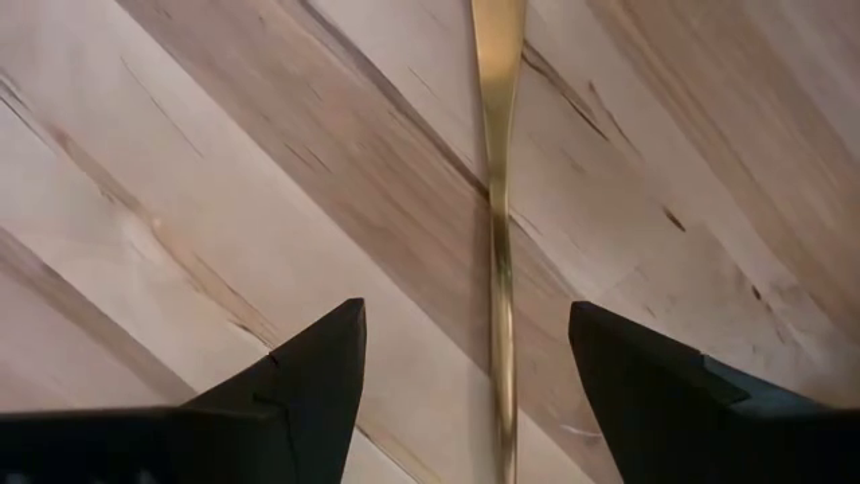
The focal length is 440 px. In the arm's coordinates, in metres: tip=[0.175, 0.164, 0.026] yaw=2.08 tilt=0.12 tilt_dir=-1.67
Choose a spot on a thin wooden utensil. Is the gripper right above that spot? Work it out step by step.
Thin wooden utensil: pixel (500, 202)
Going straight down, the gripper lands at: (482, 266)
Error right in the picture ≈ 0.005 m
Error up in the picture ≈ 0.021 m
Picture right, in the arm's axes = (cos(yaw), sin(yaw)) = (cos(2.08), sin(2.08)) = (-0.487, 0.873)
Picture up, in the arm's axes = (-sin(yaw), cos(yaw)) = (-0.873, -0.487)
Move = error right · picture right + error up · picture up = 0.005 · (-0.487, 0.873) + 0.021 · (-0.873, -0.487) = (-0.021, -0.006) m
New position = tip + move = (0.175, 0.164) + (-0.021, -0.006) = (0.154, 0.158) m
Distance to move = √((-0.021)² + (-0.006)²) = 0.022 m
Lined up (within 0.02 m)? 0.022 ≥ 0.02, so no
